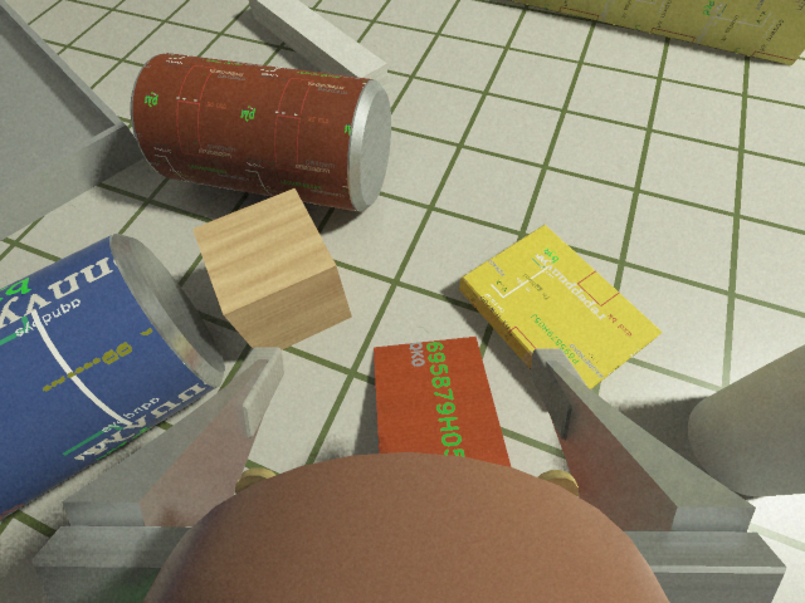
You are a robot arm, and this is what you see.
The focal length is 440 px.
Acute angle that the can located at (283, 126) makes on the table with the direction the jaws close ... 13 deg
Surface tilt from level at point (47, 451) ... 72 deg
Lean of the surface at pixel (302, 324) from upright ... 0 deg
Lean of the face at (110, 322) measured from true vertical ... 63 deg
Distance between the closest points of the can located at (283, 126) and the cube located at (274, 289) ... 1.3 centimetres
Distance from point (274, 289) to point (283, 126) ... 8.2 centimetres
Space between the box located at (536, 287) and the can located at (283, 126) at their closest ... 6.4 centimetres
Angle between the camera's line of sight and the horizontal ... 62 deg
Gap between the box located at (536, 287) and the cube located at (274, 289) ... 5.7 centimetres
